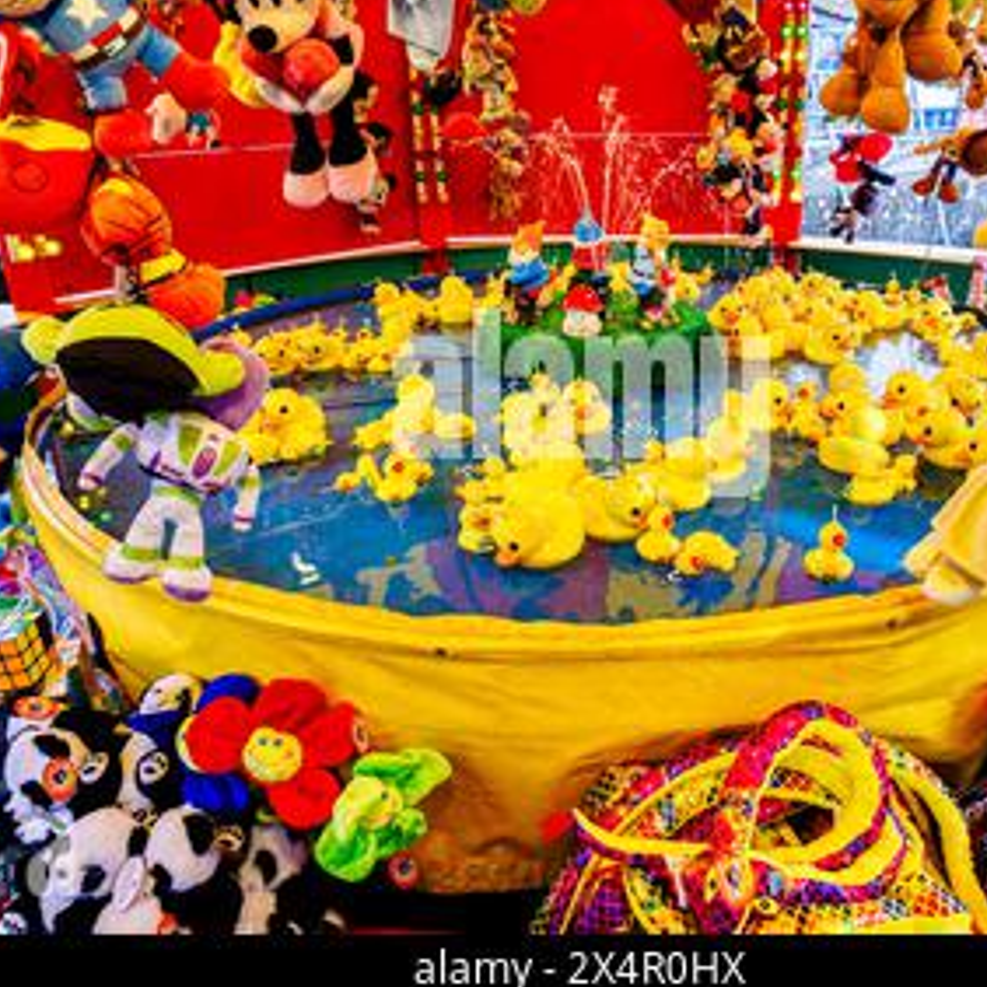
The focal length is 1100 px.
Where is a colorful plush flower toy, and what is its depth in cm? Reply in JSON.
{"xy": [267, 750], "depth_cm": 121.7}
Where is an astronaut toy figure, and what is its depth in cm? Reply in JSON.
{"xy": [183, 481], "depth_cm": 108.7}
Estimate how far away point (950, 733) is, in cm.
147.0
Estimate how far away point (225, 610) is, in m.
1.370
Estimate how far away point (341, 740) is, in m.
1.267
